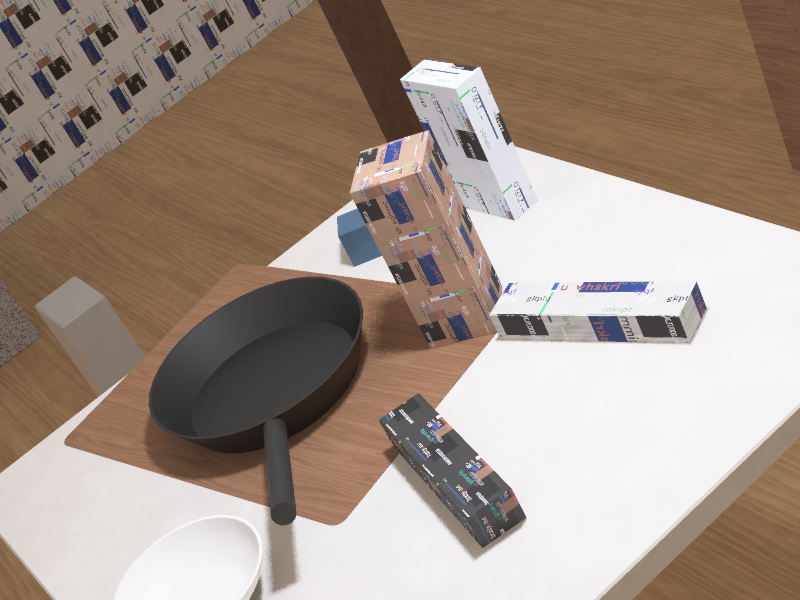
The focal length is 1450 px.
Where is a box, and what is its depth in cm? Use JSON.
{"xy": [600, 311], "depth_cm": 130.1}
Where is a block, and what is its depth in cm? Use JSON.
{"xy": [356, 238], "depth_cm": 158.3}
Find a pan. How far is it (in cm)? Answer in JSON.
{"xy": [262, 374], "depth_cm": 150.1}
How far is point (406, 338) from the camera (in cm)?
145.2
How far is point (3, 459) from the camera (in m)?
3.276
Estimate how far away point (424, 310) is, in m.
1.391
